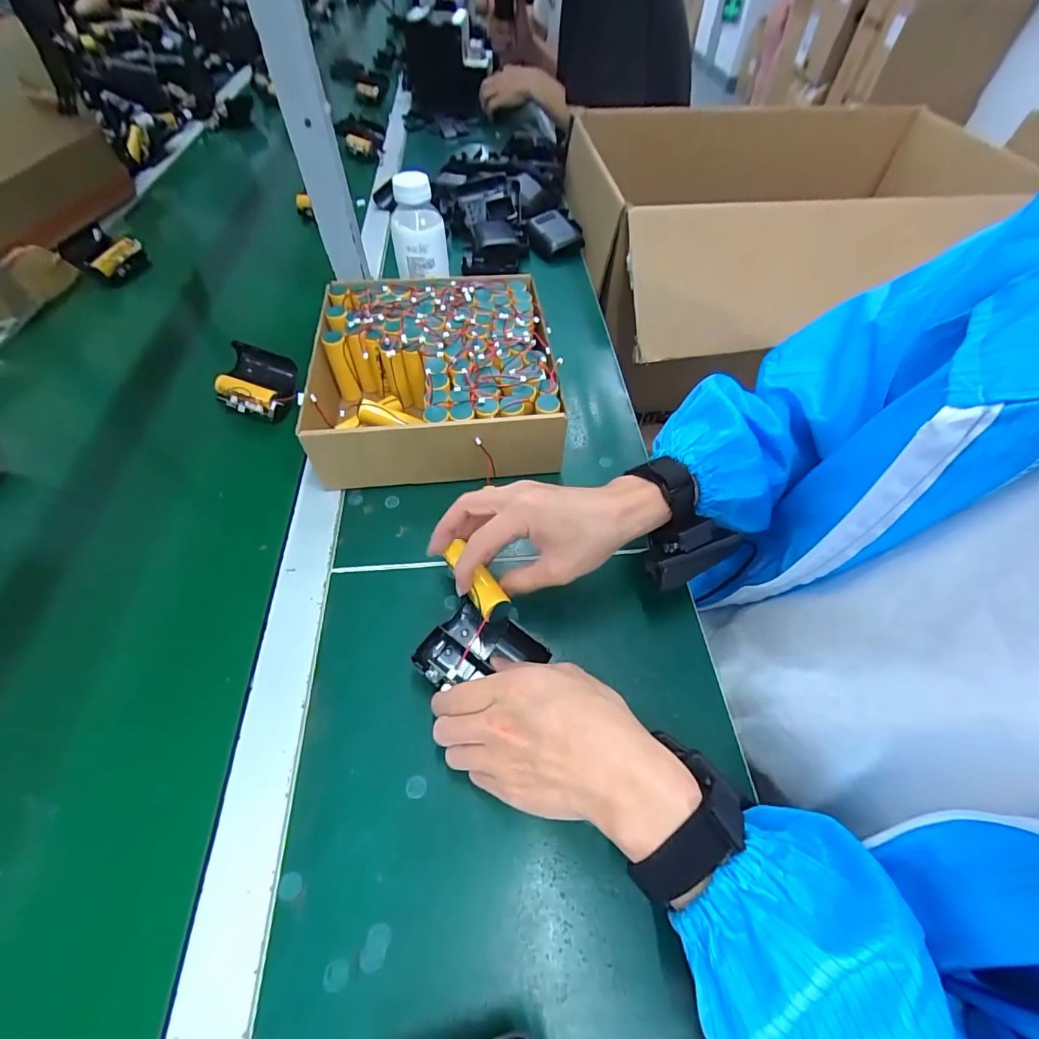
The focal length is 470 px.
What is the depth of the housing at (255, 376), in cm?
49.5
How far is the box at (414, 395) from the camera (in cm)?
48.2
